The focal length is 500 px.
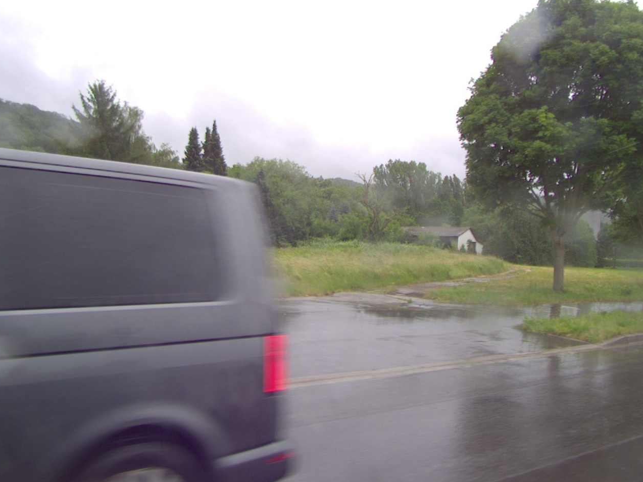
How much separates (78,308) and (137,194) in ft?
191

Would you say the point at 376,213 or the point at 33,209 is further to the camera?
the point at 376,213

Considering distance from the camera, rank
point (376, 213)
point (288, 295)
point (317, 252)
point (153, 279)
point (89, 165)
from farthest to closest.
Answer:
point (376, 213), point (89, 165), point (153, 279), point (317, 252), point (288, 295)

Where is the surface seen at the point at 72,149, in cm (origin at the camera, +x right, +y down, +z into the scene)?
(-2656, -940, 5169)

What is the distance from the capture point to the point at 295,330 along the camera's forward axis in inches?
103

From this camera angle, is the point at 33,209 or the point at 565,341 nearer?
the point at 565,341

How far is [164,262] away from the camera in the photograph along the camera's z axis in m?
3.52

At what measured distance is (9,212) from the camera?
49198 mm

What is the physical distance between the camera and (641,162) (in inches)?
752

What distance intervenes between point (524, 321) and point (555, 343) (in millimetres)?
1982

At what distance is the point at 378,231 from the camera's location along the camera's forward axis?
255 ft

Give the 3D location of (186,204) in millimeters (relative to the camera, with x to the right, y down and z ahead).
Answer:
(-17064, -4445, 62145)

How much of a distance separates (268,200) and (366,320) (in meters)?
70.6

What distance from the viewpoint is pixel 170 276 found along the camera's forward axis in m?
3.50

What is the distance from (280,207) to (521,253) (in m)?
37.2

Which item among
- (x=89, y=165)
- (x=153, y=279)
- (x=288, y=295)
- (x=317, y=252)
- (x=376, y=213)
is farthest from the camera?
(x=376, y=213)

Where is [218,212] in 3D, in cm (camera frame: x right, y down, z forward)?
(-1420, -372, 6798)

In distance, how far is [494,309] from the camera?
16776mm

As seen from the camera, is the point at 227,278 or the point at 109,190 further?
the point at 109,190

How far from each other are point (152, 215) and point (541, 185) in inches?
1793

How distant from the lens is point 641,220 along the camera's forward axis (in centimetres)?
3390

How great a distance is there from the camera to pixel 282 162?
7876 cm

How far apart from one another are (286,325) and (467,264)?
3710cm
